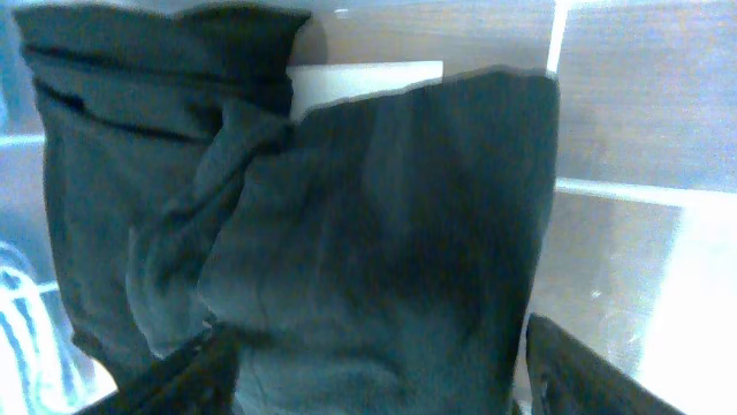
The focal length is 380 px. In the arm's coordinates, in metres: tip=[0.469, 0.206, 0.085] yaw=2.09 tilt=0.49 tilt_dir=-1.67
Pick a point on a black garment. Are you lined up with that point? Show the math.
Black garment: at (336, 232)
Going straight down, the gripper lands at: (378, 327)
Offset right in the picture: about -0.021 m
Offset up in the picture: about 0.022 m
Picture right, in the arm's axes = (cos(yaw), sin(yaw)) = (cos(2.09), sin(2.09)) = (-0.496, 0.868)
Picture up, in the arm's axes = (-sin(yaw), cos(yaw)) = (-0.868, -0.496)
Move = offset right * picture right + offset up * picture up = -0.021 * (-0.496, 0.868) + 0.022 * (-0.868, -0.496) = (-0.009, -0.029) m
Goal = tip + move = (0.469, 0.206) + (-0.009, -0.029) = (0.460, 0.177) m
Length of the move = sqrt((-0.009)^2 + (-0.029)^2) = 0.030 m
Lined up (within 0.02 m)? 0.030 >= 0.02, so no
